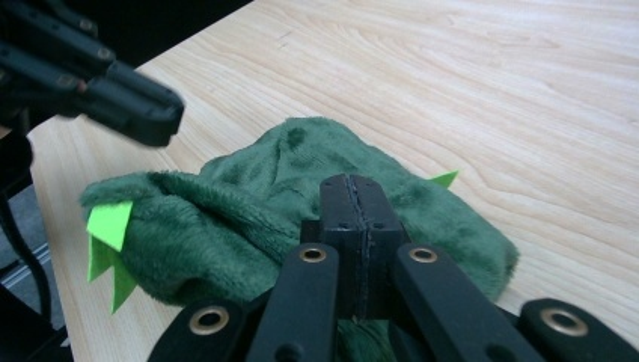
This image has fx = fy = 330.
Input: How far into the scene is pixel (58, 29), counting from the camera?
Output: Roughly 15.6 cm.
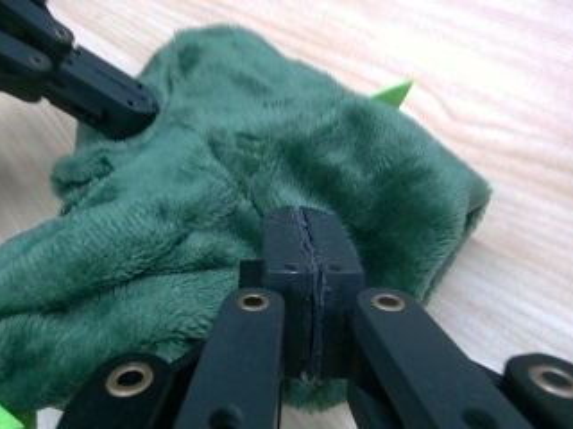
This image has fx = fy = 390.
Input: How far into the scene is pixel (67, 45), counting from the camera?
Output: Roughly 15.0 cm.
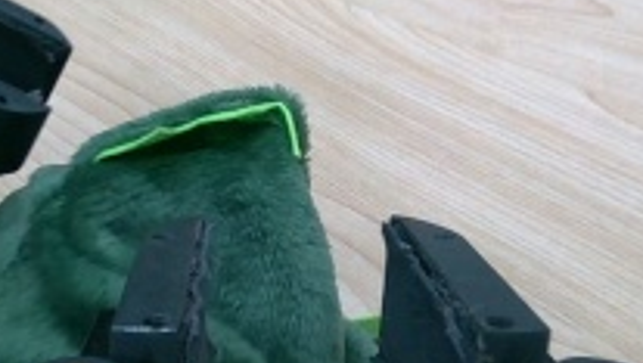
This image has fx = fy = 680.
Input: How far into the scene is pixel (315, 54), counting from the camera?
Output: Roughly 30.0 cm.
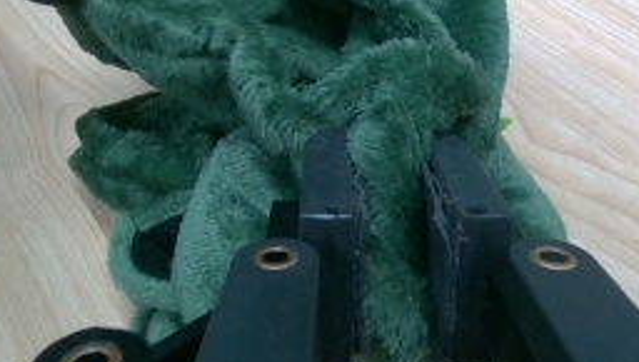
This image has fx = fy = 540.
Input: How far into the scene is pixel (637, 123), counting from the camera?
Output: Roughly 19.1 cm.
